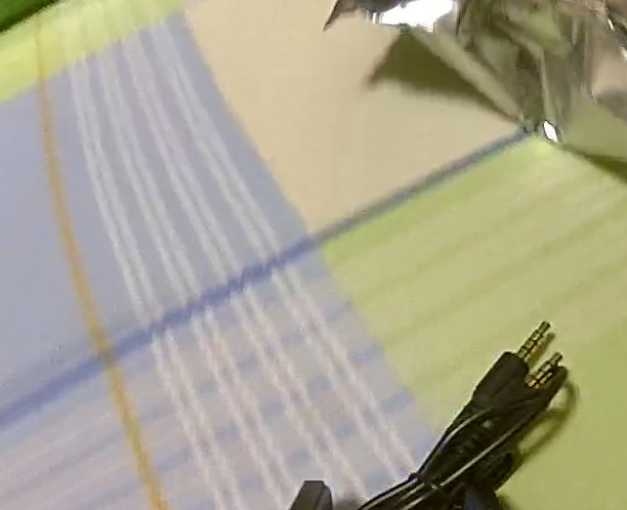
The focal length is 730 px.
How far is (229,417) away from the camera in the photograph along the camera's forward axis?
198 millimetres

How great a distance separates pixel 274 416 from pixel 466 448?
0.193ft

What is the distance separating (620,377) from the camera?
7.02 inches

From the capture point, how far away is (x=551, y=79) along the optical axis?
0.217m

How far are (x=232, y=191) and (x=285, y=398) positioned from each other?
85 millimetres

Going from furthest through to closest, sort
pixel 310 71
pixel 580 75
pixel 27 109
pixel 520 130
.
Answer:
pixel 27 109, pixel 310 71, pixel 520 130, pixel 580 75

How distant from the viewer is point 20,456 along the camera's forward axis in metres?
0.205

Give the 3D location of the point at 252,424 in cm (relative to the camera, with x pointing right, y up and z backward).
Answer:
(-1.7, -4.6, -19.5)

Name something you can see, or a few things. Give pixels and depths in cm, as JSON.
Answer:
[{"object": "checked tablecloth", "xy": [124, 288], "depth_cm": 23.7}]

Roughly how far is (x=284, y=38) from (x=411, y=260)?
13.7cm

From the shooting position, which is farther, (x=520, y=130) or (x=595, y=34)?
(x=520, y=130)

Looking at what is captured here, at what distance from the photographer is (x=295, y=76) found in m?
0.288

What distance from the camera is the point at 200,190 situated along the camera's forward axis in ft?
0.847

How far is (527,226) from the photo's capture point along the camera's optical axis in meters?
0.217

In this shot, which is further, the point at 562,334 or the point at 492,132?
the point at 492,132

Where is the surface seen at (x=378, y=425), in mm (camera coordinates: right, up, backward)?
(17, -44, -187)

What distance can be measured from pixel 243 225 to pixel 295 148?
37mm

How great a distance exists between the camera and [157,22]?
341 mm
